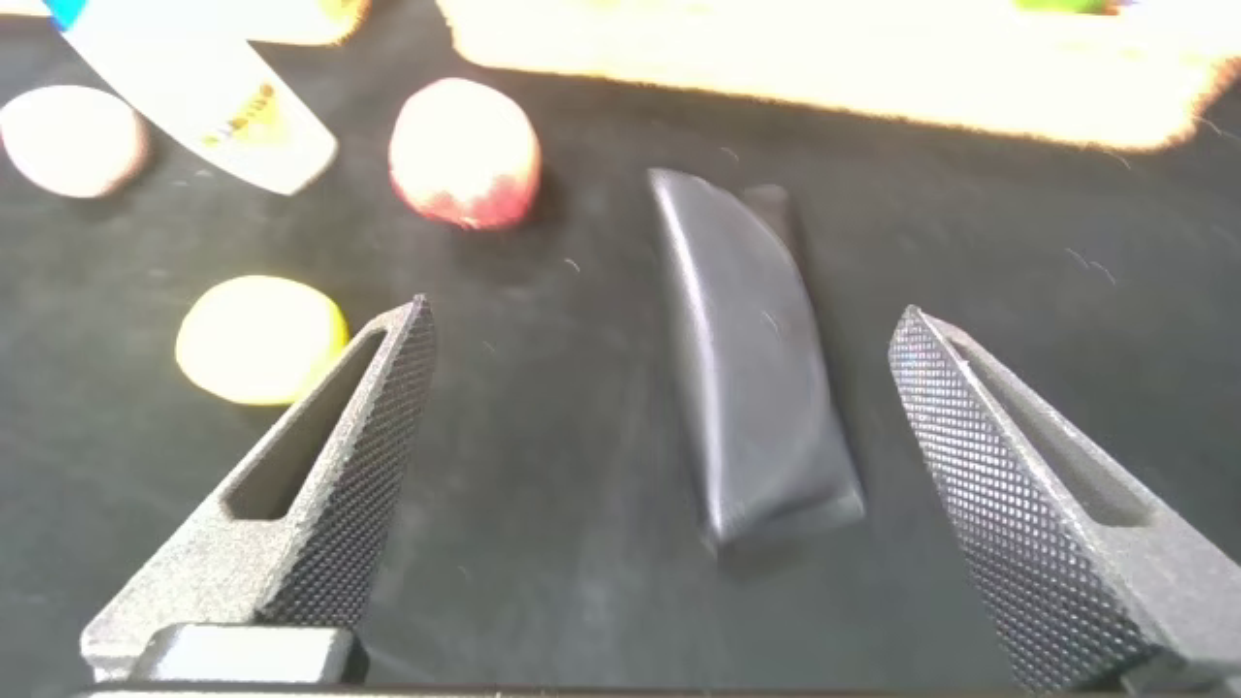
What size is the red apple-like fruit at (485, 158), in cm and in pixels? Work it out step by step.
True size ≈ 7.2 cm
Endpoints: (395, 134), (537, 173)
Apparent size = sqrt((537 - 395)^2 + (173 - 134)^2) = 147 px
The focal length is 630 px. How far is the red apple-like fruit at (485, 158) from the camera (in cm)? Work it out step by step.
Depth = focal length * true size / apparent size = 630 * 7.2 / 147 = 30.9 cm
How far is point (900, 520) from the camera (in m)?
0.272
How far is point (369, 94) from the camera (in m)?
0.399
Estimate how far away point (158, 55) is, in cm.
29.4
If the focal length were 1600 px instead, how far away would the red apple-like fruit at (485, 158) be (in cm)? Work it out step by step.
Depth = focal length * true size / apparent size = 1600 * 7.2 / 147 = 78.4 cm
